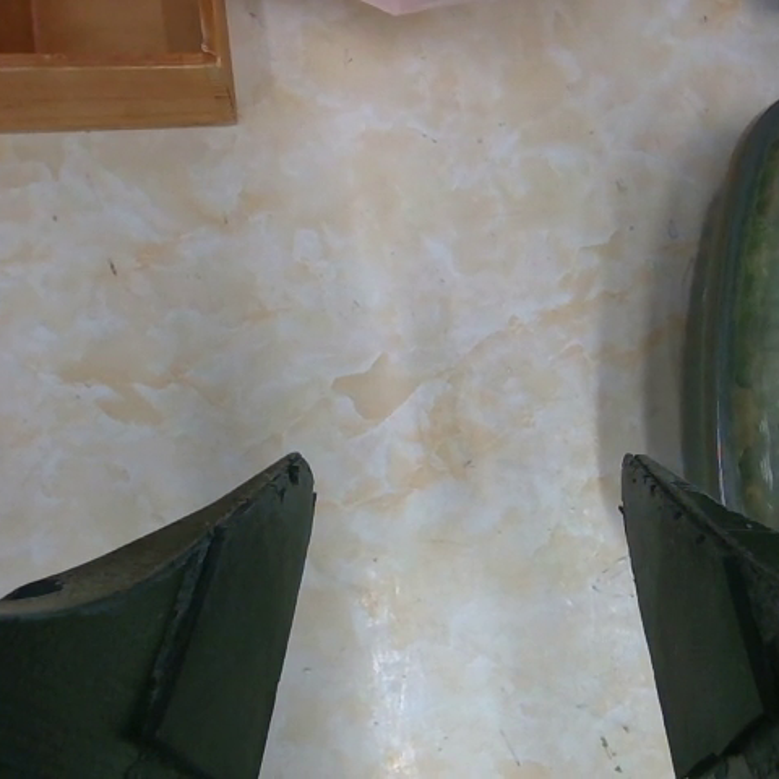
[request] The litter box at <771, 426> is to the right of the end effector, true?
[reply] yes
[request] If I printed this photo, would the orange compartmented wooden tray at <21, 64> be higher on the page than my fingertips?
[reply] Yes.
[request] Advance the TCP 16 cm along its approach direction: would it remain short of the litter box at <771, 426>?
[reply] no
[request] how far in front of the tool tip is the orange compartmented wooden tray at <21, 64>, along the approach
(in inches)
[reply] That'd be 6.9 in.
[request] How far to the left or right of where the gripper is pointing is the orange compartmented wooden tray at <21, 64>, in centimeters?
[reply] About 17.8 cm left, I think.
